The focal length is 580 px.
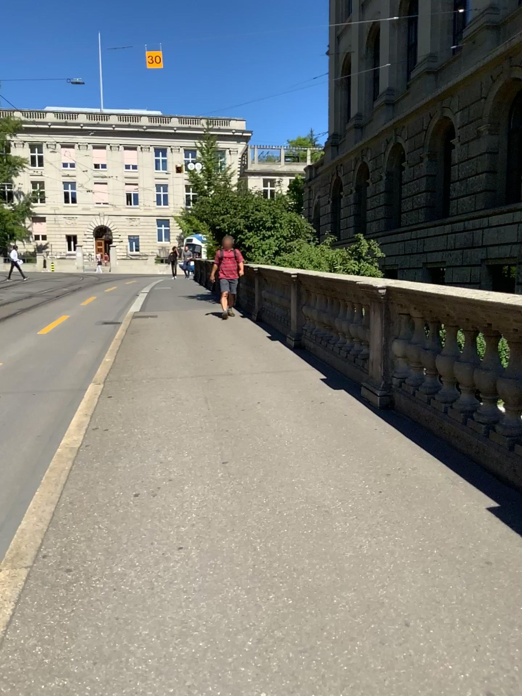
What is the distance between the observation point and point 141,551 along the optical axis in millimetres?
2746

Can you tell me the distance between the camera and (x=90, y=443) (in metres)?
4.27

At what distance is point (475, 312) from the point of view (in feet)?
12.0

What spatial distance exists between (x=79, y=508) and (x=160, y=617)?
3.84ft

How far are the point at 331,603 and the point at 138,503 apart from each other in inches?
54.5

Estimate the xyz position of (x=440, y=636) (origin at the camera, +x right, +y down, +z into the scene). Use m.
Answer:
(0.65, 1.05, 2.10)

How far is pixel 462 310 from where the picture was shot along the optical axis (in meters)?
3.78

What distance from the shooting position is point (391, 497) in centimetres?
326

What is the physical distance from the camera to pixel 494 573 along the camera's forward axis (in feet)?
8.04

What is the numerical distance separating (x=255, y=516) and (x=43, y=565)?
1.07 m

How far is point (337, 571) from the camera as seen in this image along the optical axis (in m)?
2.55

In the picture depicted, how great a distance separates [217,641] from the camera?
83.7 inches

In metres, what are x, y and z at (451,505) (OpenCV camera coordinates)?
(1.02, 0.86, 3.11)

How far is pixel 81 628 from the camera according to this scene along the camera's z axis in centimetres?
220

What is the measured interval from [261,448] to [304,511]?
3.33 ft

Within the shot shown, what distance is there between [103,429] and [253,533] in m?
2.06

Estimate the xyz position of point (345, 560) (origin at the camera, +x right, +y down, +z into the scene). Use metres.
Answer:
(0.38, 0.97, 2.63)

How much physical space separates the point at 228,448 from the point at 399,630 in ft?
7.05
